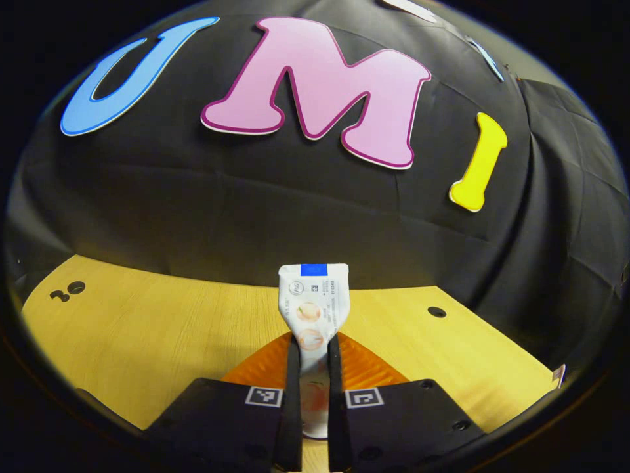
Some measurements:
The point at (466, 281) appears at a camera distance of 57.9 cm.
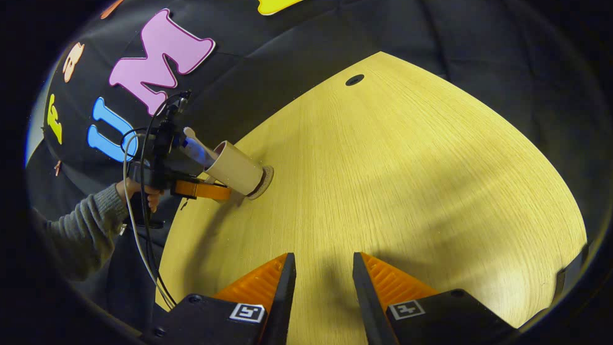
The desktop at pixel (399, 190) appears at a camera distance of 19.7 cm.
